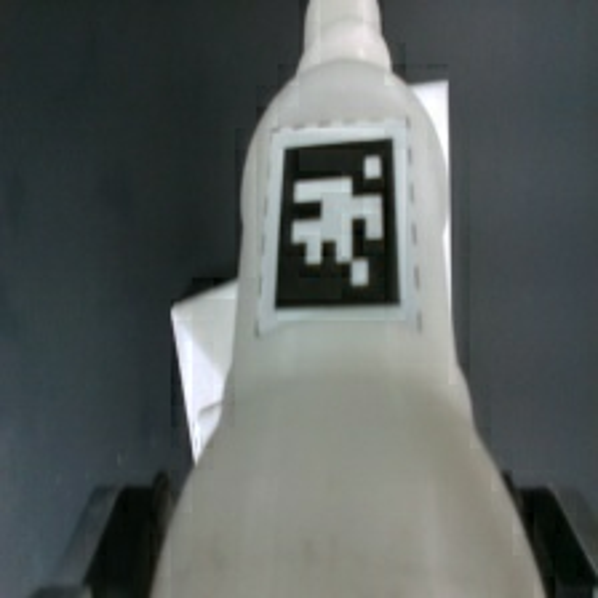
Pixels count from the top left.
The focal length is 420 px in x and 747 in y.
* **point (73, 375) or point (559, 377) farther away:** Point (559, 377)
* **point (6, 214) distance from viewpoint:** 182 mm
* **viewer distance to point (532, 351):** 217 mm
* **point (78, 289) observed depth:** 188 mm
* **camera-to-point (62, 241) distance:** 186 mm
